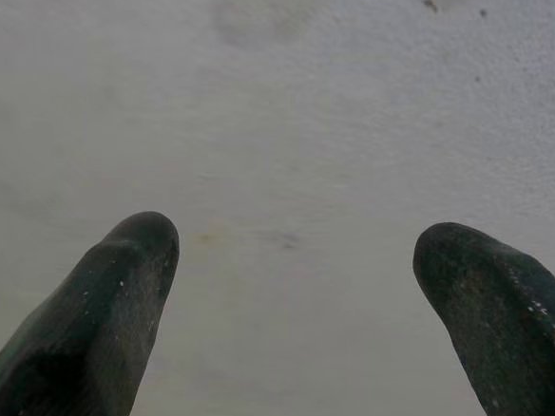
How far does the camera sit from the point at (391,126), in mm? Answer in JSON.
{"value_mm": 232}
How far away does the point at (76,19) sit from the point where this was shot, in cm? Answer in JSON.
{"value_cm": 27.0}
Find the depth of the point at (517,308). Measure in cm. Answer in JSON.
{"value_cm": 6.8}
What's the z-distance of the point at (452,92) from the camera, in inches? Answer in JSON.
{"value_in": 8.4}
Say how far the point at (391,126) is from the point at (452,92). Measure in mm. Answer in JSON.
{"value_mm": 38}
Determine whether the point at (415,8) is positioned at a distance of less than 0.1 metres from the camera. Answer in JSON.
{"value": false}
